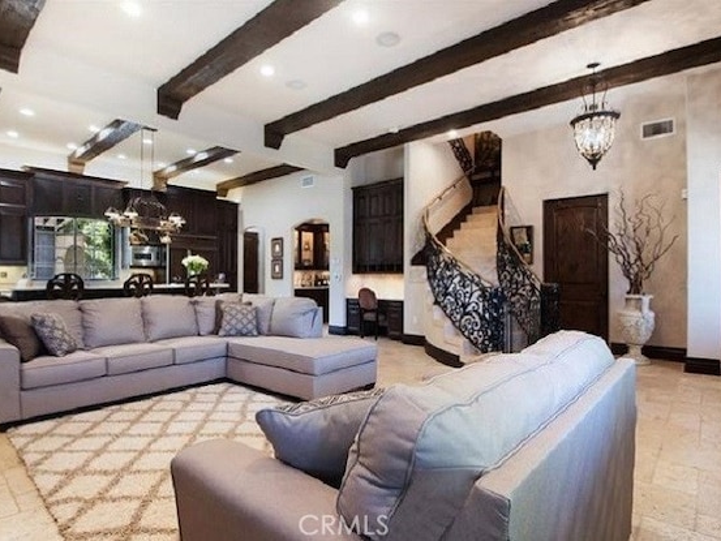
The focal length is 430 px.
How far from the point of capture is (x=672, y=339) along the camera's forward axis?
6.00m

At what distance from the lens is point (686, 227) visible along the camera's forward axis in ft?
19.2

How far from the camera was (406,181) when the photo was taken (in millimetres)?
7473

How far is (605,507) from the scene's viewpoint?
1.46 m

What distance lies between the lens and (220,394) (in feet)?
13.4

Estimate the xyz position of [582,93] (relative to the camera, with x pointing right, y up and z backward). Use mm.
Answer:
(2635, 2114, -5193)

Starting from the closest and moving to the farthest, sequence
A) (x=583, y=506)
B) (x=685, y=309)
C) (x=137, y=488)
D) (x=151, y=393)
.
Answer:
(x=583, y=506), (x=137, y=488), (x=151, y=393), (x=685, y=309)

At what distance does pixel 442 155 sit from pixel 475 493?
7.95 m

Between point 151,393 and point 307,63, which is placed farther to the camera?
point 307,63

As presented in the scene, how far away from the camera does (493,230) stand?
757cm

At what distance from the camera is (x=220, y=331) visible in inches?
188

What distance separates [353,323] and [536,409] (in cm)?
743

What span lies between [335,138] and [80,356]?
5.32 metres

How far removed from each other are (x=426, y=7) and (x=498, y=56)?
3.83 feet

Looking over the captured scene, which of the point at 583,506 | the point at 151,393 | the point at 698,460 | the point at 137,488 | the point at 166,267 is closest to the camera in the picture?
the point at 583,506

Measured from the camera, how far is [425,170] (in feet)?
25.3

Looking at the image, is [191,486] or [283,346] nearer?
[191,486]

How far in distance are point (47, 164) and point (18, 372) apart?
649 centimetres

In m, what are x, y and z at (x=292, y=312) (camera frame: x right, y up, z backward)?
(-0.76, -0.46, -4.76)

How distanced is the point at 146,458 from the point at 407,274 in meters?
5.35

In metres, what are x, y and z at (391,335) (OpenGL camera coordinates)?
(0.57, -1.20, -7.96)

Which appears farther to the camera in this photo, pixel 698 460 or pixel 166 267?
pixel 166 267

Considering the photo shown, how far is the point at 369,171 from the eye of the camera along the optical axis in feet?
28.7
